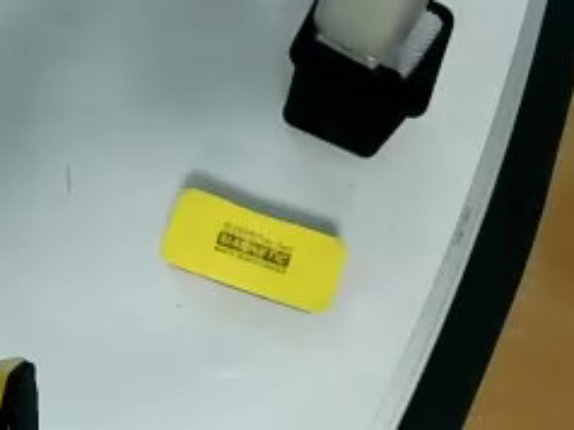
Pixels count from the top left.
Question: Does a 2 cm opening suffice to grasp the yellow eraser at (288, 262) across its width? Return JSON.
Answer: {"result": false}

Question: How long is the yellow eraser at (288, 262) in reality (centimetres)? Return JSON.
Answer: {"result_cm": 10.8}

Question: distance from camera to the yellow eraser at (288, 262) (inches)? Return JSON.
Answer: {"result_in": 11.9}

